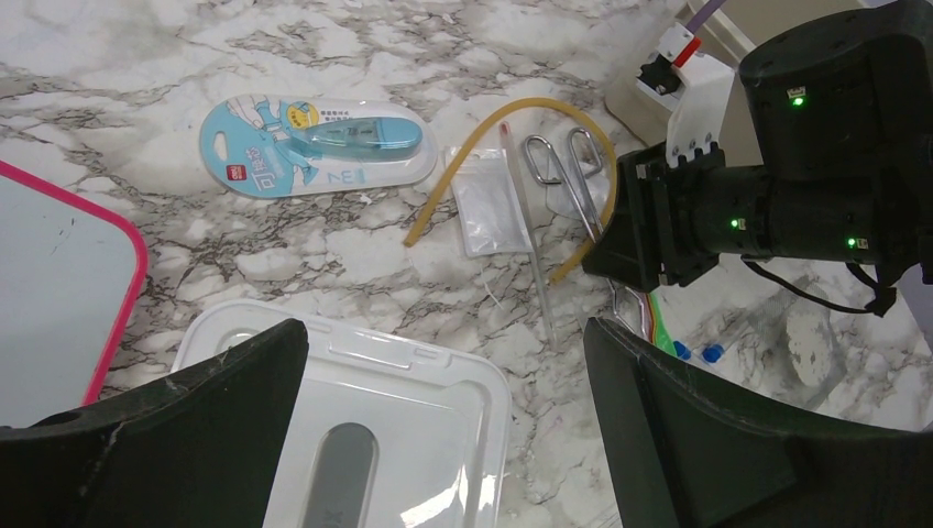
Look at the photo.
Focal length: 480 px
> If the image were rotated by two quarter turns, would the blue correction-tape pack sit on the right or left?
right
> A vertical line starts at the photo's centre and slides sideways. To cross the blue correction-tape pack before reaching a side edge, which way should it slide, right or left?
left
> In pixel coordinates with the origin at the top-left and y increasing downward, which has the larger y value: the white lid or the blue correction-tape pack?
the white lid
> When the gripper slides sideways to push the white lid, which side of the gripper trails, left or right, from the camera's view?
right
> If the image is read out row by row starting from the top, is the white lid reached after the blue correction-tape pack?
yes
